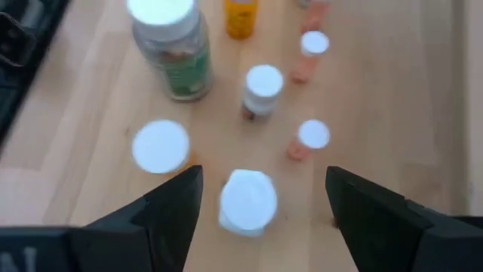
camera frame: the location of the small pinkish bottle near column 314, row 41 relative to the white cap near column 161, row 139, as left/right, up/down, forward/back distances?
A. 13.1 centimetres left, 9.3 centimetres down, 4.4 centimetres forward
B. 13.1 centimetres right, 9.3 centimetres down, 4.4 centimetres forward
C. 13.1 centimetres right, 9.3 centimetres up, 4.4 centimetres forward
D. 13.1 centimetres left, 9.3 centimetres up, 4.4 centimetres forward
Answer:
C
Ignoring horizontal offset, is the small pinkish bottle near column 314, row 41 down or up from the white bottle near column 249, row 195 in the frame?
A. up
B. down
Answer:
A
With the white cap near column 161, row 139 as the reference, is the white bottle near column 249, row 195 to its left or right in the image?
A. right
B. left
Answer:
A
